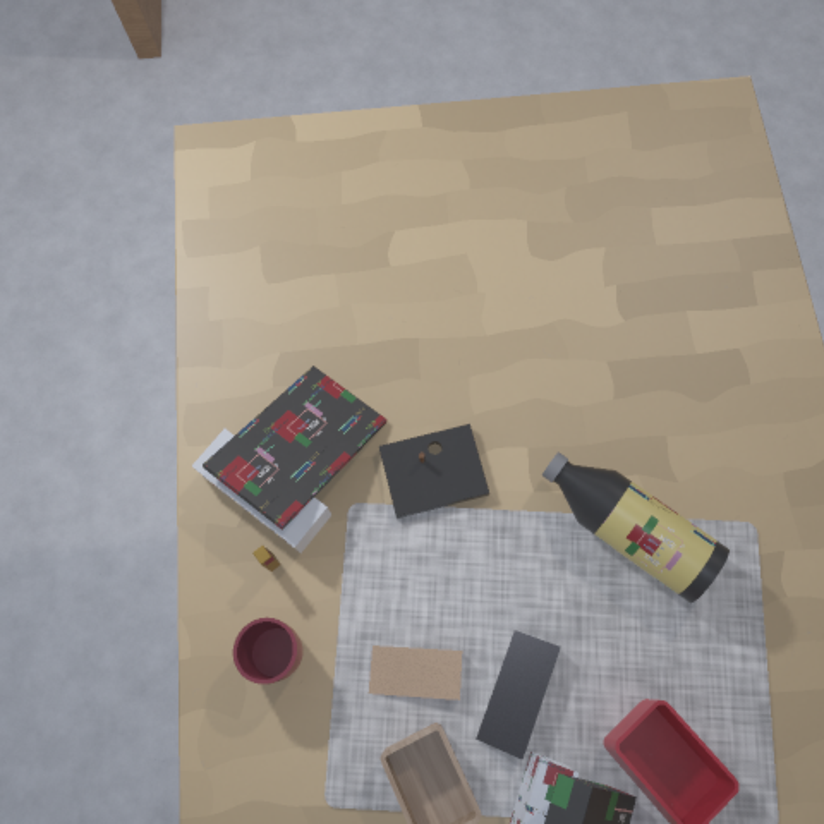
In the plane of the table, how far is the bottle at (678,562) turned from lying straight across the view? 37°
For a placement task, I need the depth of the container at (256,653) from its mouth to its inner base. 6 cm
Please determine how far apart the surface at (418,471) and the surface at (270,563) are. 18 cm
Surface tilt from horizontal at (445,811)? 1°
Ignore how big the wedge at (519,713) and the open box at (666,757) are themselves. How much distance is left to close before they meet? 7 cm
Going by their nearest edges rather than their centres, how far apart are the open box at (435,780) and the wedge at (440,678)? 2 cm
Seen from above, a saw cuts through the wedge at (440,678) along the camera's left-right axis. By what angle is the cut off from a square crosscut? 82°
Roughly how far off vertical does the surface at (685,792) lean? 90°
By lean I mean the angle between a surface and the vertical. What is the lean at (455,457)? 90°
